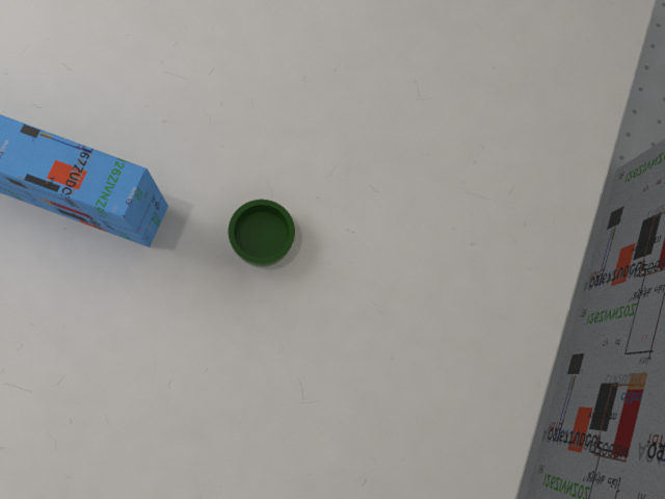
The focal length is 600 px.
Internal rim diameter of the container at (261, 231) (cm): 3.7
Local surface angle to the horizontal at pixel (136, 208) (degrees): 90
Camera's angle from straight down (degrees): 14
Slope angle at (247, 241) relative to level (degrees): 0
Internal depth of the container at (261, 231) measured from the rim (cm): 1.4
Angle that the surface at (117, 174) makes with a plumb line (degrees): 90
